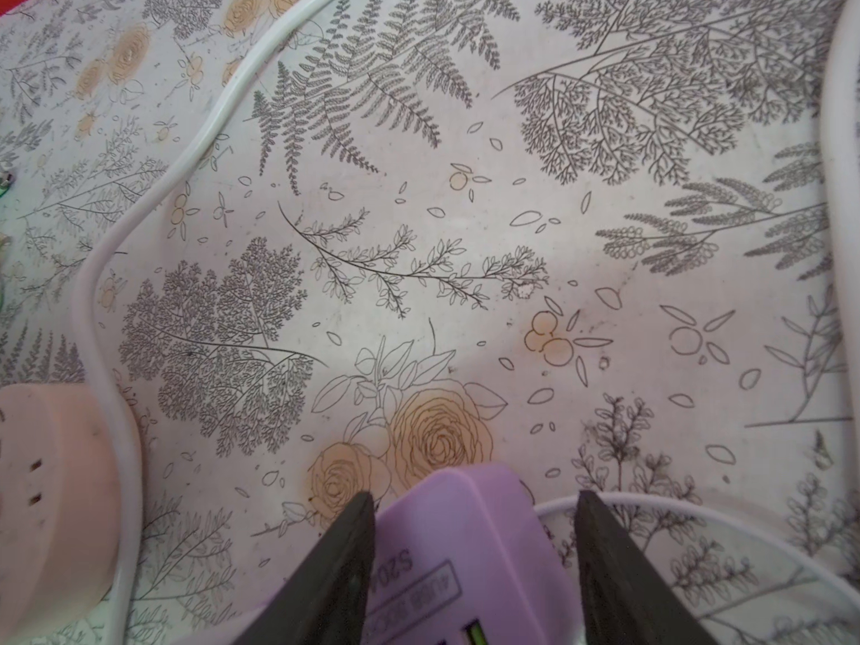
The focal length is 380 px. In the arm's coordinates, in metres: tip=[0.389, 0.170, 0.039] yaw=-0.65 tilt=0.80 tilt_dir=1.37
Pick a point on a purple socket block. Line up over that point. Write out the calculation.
Purple socket block: at (466, 557)
Spot straight below the gripper: (472, 514)
Gap right in the image ≈ 0.001 m
Gap up in the image ≈ -0.007 m
Image right, in the arm's axes = (cos(yaw), sin(yaw)) = (cos(-0.65), sin(-0.65)) = (0.796, -0.605)
Image up, in the arm's axes = (-sin(yaw), cos(yaw)) = (0.605, 0.796)
Move = gap right × image right + gap up × image up = 0.001 × (0.796, -0.605) + (-0.007) × (0.605, 0.796) = (-0.003, -0.006) m
Target = tip + move = (0.389, 0.170) + (-0.003, -0.006) = (0.386, 0.164) m
Distance to move = √((-0.003)² + (-0.006)²) = 0.007 m
Lined up to begin with (within 0.02 m)? 0.007 < 0.02, so yes
